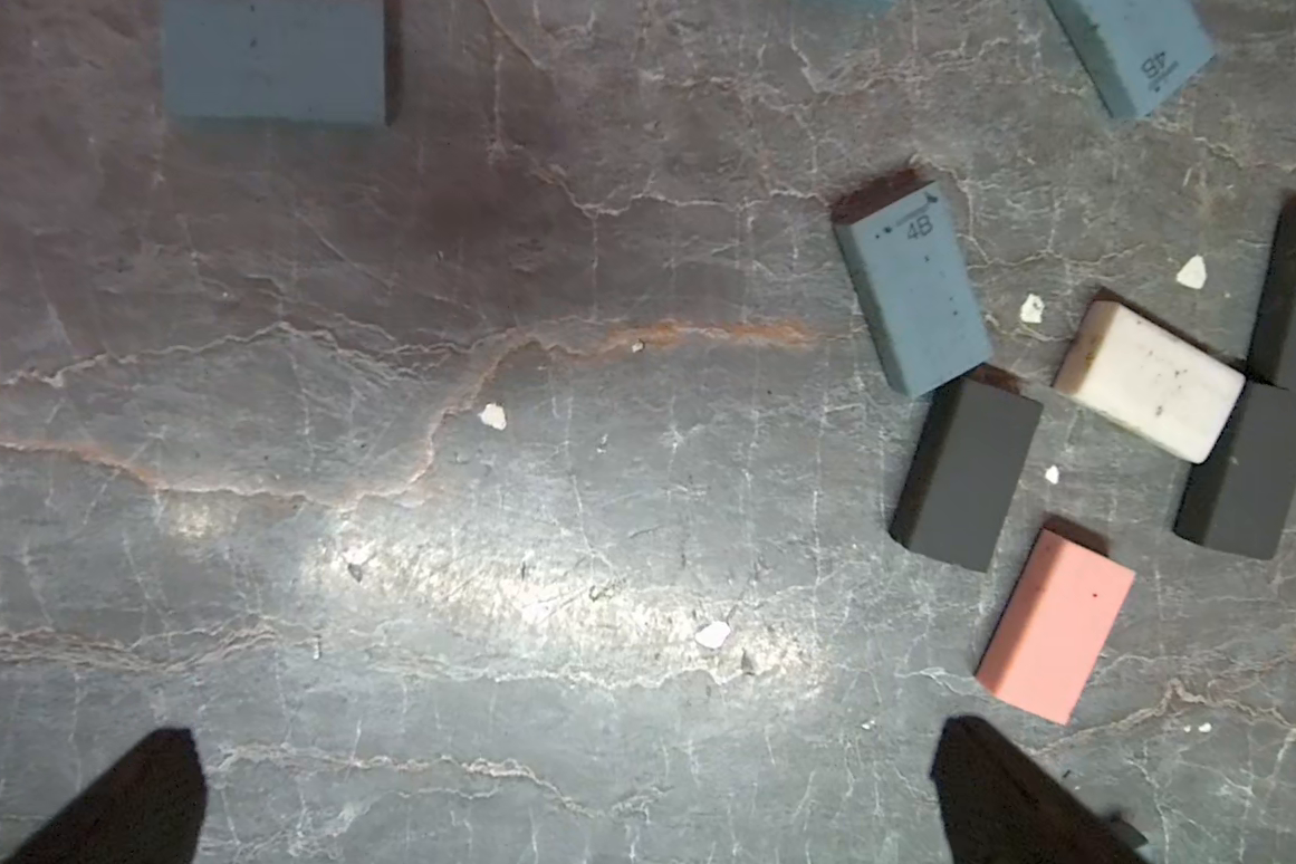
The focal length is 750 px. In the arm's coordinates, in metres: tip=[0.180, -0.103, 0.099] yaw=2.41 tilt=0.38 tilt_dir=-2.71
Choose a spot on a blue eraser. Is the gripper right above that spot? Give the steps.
Blue eraser: at (274, 56)
Where the gripper would land: (509, 506)
Offset right in the image ≈ -0.048 m
Offset up in the image ≈ 0.097 m
Image right, in the arm's axes = (cos(yaw), sin(yaw)) = (cos(2.41), sin(2.41)) = (-0.744, 0.668)
Image up, in the arm's axes = (-sin(yaw), cos(yaw)) = (-0.668, -0.744)
Move = offset right · image right + offset up · image up = -0.048 · (-0.744, 0.668) + 0.097 · (-0.668, -0.744) = (-0.029, -0.104) m
New position = tip + move = (0.180, -0.103) + (-0.029, -0.104) = (0.151, -0.207) m
Length of the move = √((-0.029)² + (-0.104)²) = 0.108 m
Lined up (within 0.02 m)? 0.108 ≥ 0.02, so no
